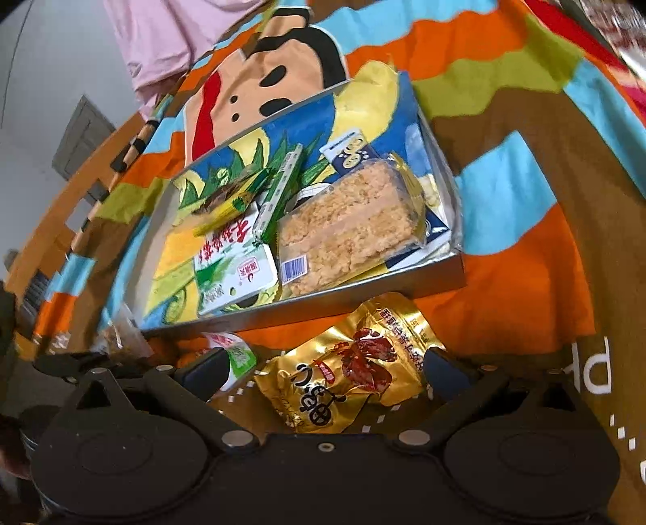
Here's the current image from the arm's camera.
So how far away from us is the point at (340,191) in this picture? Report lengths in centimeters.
20.3 cm

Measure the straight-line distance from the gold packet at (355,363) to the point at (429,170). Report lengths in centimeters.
13.7 cm

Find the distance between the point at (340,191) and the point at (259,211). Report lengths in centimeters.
7.8 cm

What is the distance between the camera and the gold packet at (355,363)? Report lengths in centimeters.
15.8 cm

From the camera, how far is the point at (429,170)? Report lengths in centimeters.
19.1 cm

